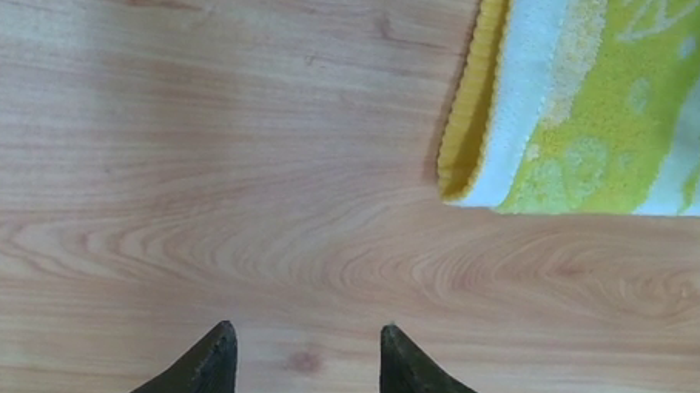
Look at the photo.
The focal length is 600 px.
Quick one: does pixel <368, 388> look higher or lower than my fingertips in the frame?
Lower.

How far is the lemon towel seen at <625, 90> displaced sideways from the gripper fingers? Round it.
Right by 11cm.

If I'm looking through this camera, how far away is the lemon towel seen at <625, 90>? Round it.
Roughly 21cm.

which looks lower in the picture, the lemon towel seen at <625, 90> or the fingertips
The fingertips.

